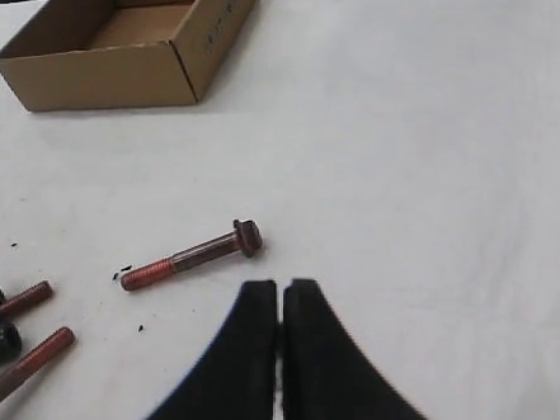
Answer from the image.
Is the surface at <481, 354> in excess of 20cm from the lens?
yes
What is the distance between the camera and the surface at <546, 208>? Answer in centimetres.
Roughly 29.2cm from the viewpoint.
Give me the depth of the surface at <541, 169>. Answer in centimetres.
About 30.9cm from the camera.
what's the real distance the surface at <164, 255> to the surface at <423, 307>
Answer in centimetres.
About 13.9cm, straight-line.
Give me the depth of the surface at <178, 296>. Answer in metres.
Roughly 0.313m.
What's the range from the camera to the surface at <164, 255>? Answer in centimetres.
That's 33.5cm.
